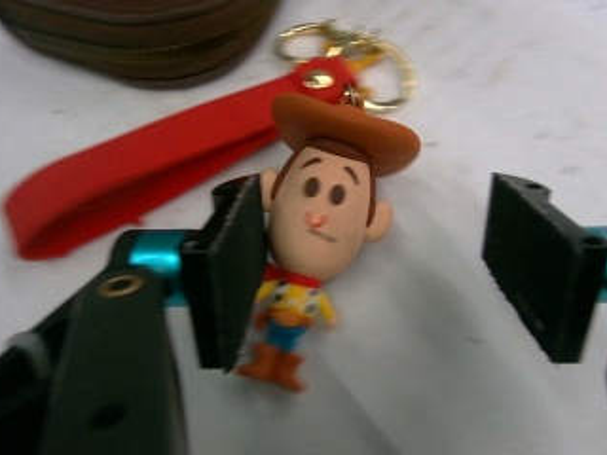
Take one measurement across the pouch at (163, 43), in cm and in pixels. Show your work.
True size ≈ 8.0 cm
Opposite edges: (23, 43), (255, 43)
Size in the image = 255 − 23 = 232 px
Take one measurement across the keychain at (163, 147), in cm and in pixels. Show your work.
True size ≈ 13.5 cm
Opposite edges: (6, 217), (393, 46)
Size in the image = √((393 − 6)² + (217 − 46)²) = 423 px
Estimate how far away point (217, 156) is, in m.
0.13
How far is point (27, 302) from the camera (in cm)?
10.8
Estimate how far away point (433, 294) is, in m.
0.11
